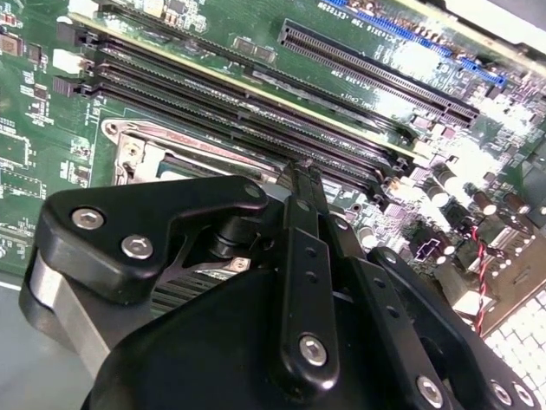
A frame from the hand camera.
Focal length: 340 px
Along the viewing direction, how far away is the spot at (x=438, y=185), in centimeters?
From where the picture was taken, the spot at (x=438, y=185) is about 17.1 cm away.

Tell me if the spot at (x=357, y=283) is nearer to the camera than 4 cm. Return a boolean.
false

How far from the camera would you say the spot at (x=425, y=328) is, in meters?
The spot at (x=425, y=328) sits 0.099 m from the camera.

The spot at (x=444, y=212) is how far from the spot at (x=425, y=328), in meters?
The distance separating the spot at (x=425, y=328) and the spot at (x=444, y=212) is roughly 0.100 m.

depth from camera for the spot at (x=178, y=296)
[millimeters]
From the viewpoint of this photo, the spot at (x=178, y=296) is 209 mm away.

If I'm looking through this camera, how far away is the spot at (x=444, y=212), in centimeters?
Along the camera's viewing axis, the spot at (x=444, y=212) is 18.1 cm out.

